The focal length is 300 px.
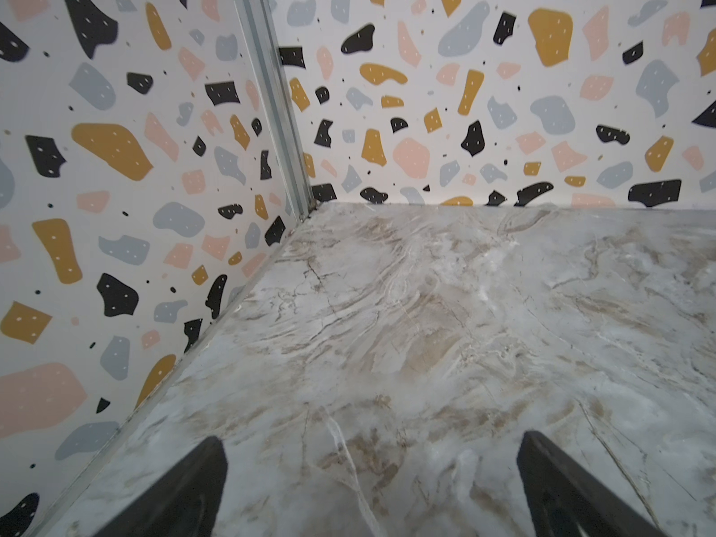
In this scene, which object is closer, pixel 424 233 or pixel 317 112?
pixel 424 233

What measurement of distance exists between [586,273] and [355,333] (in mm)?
248

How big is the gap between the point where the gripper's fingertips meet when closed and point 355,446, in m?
0.128

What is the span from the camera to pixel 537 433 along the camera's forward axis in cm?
8.4

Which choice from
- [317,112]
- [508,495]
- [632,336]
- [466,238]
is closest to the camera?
[508,495]

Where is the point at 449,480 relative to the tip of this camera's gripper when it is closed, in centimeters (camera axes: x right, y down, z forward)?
(5.3, 7.0, 8.8)

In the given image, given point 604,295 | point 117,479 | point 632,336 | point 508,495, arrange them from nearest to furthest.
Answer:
point 508,495
point 117,479
point 632,336
point 604,295

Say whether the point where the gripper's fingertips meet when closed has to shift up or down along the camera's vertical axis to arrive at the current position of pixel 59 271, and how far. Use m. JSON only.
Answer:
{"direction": "up", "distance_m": 0.051}

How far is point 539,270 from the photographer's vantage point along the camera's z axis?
1.047ft

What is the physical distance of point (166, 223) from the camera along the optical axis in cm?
34.3

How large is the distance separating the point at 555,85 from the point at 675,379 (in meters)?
0.330

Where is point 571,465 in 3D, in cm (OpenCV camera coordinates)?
(5.3, 4.6, 7.1)

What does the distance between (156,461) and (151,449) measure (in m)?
0.012

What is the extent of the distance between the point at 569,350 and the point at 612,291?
0.094m

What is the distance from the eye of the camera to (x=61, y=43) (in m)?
0.255

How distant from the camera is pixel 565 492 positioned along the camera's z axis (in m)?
0.068

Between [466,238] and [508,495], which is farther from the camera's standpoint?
[466,238]

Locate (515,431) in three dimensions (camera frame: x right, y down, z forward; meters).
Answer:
(0.107, 0.104, 0.196)

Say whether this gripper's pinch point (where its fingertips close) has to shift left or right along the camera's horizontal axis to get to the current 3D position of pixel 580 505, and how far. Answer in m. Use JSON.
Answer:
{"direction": "right", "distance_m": 0.045}

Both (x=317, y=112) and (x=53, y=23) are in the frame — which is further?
(x=317, y=112)

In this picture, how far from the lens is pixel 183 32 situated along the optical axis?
1.147ft

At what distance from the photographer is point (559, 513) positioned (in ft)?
0.246

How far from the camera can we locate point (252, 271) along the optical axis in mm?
477

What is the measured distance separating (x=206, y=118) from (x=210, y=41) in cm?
8.8

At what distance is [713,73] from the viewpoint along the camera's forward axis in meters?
0.323

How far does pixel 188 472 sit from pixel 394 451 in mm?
157

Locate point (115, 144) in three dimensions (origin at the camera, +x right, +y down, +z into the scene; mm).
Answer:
(-223, -107, 293)
